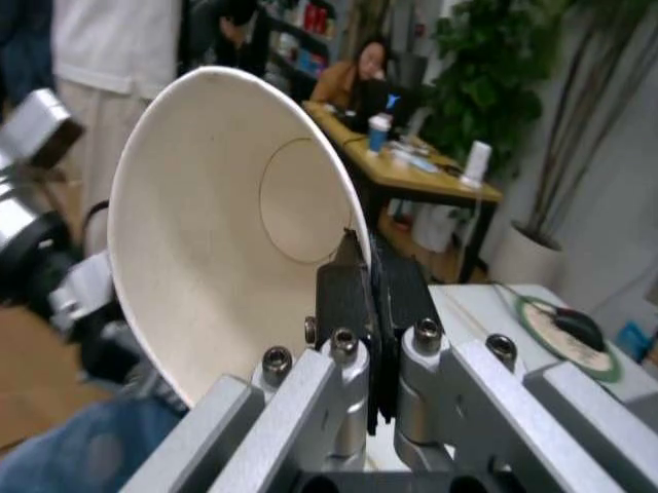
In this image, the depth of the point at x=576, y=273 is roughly 2.27 m.
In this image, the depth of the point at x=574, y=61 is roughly 2.01 m.
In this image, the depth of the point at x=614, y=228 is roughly 2.09 m.
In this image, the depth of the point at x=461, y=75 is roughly 2.47 m.
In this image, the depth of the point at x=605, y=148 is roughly 2.15 m.
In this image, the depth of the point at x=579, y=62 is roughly 2.01 m.
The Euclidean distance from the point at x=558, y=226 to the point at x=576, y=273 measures 0.27 m.
